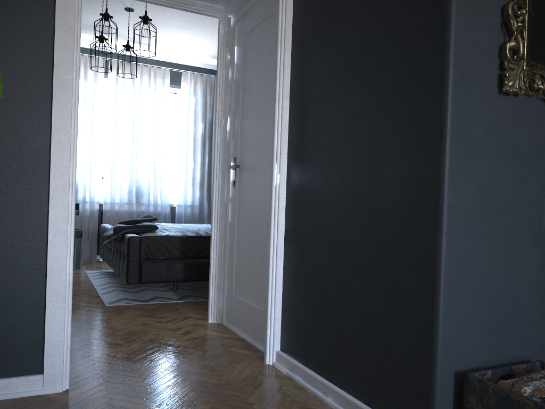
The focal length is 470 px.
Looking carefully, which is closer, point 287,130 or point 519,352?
point 519,352

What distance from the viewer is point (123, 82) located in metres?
6.49

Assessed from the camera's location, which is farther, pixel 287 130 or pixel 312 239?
pixel 287 130

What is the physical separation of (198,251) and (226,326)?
1.14 meters

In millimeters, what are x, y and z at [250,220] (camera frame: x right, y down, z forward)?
(-137, 55, 2994)

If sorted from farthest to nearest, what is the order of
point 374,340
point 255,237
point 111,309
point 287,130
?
point 111,309 > point 255,237 > point 287,130 > point 374,340

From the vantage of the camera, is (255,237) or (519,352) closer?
(519,352)

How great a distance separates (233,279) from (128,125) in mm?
4144

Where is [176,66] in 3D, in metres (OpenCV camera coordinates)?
(-1.43, -2.18, 7.08)

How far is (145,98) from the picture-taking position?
6.67 m

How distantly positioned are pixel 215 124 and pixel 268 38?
2.53 feet

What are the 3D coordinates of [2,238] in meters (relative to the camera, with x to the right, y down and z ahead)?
(-1.13, 0.11, 1.97)

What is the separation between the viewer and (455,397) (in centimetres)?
157

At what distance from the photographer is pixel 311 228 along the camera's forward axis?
2.26m

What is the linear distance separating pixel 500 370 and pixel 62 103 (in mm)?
1991

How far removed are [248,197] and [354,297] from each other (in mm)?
1292

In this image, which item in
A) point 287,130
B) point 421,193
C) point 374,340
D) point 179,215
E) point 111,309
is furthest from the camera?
point 179,215

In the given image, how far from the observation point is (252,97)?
9.94ft

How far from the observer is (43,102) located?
203cm

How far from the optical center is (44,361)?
2020mm

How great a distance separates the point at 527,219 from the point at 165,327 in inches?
91.8

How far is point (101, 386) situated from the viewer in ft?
7.00

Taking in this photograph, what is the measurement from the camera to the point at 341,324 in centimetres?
201
